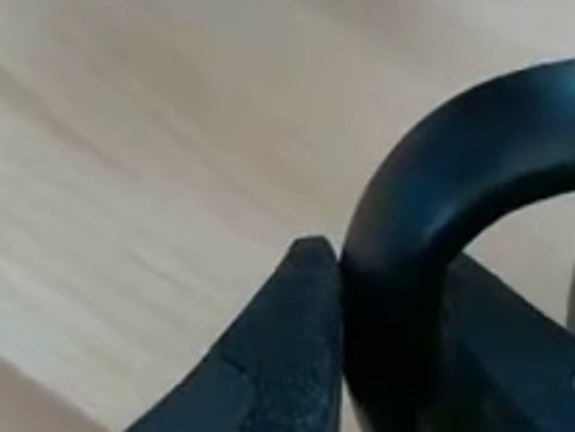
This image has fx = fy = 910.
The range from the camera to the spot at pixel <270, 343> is 78mm.
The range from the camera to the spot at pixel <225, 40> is 236mm.
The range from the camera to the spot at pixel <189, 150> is 222mm.
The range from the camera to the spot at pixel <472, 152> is 89mm.
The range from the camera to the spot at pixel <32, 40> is 229mm.
